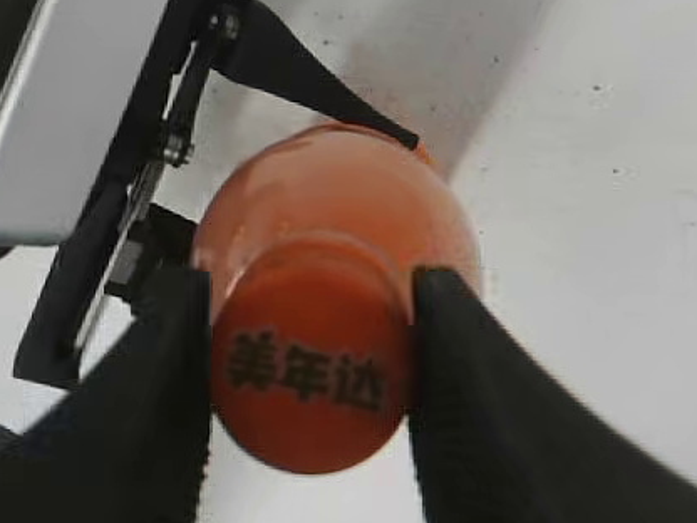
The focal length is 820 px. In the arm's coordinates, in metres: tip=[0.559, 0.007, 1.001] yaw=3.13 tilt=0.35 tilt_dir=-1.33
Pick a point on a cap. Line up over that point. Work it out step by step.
Cap: pixel (314, 369)
Going straight down, the gripper lands at: (314, 332)
Gap right in the picture ≈ 0.000 m
Gap up in the picture ≈ -0.003 m
Picture right, in the arm's axes = (cos(yaw), sin(yaw)) = (cos(3.13), sin(3.13)) = (-1.000, 0.012)
Picture up, in the arm's axes = (-sin(yaw), cos(yaw)) = (-0.012, -1.000)
Move = gap right × picture right + gap up × picture up = 0.000 × (-1.000, 0.012) + (-0.003) × (-0.012, -1.000) = (0.000, 0.003) m
Goal = tip + move = (0.559, 0.007) + (0.000, 0.003) = (0.559, 0.010) m
Distance to move = √(0.000² + 0.003²) = 0.003 m
Already lined up (within 0.02 m)? 0.003 < 0.02, so yes
